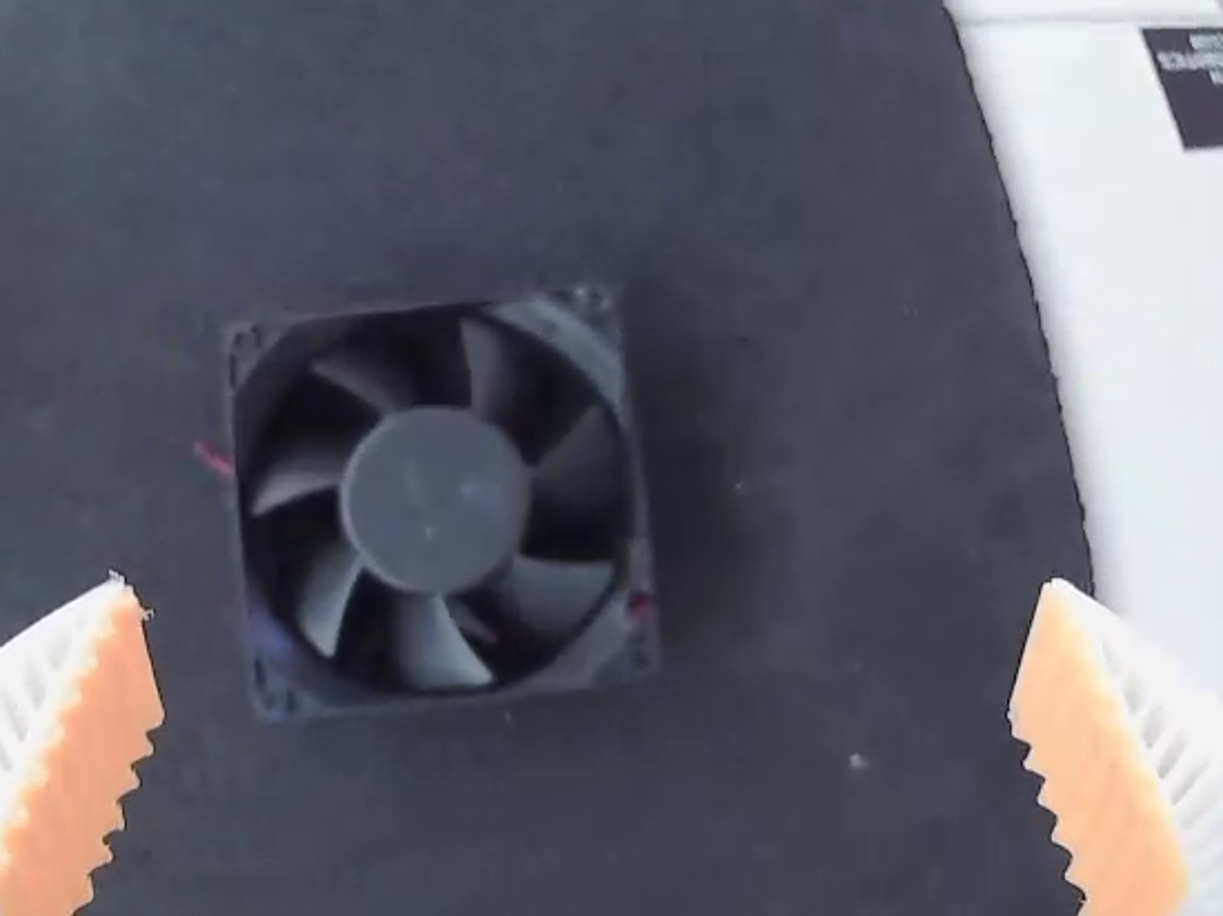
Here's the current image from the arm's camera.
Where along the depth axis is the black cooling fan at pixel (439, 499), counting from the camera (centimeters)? Close to 27.6 centimeters.
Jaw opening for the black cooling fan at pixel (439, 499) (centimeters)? Something like 9.2 centimeters.
